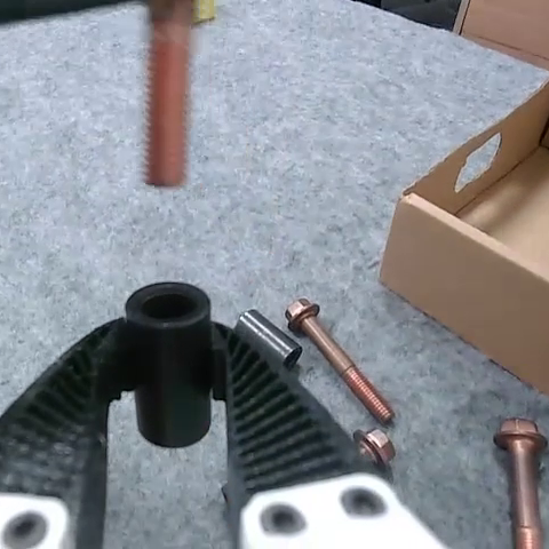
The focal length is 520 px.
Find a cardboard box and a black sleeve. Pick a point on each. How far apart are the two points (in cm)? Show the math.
Cardboard box: at (484, 263), depth ≈ 22.8 cm
Black sleeve: at (169, 366), depth ≈ 12.2 cm
Offset across the image ≈ 13.3 cm
Depth offset = 22.8 - 12.2 = 10.6 cm
Total distance = sqrt(offset across the image^2 + depth offset^2) = sqrt(13.3^2 + 10.6^2) = 17.0 cm
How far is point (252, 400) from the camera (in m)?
0.106
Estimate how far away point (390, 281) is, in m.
0.286
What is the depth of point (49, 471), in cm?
8.6
